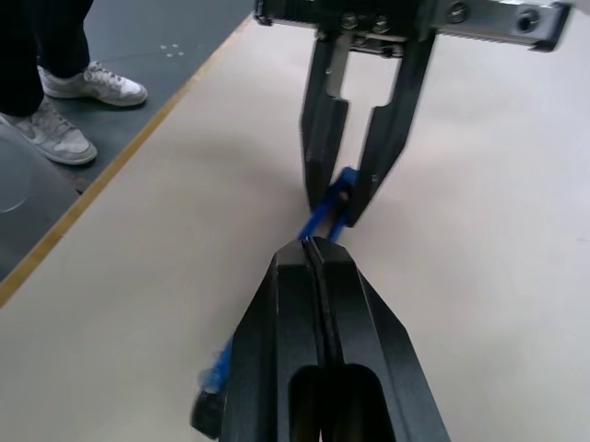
The range from the camera to the spot at [337, 320] is 2.5 inches.
Taking depth into account, the spot at [88, 72] and the spot at [395, 345] are 47.7 inches apart.
The distance from the spot at [337, 320] to the spot at [77, 242] is 4.4 inches.
Relative to the camera, the spot at [77, 242] sits at a depth of 5.3 inches.
Looking through the camera, the spot at [88, 72] is about 40.2 inches away.
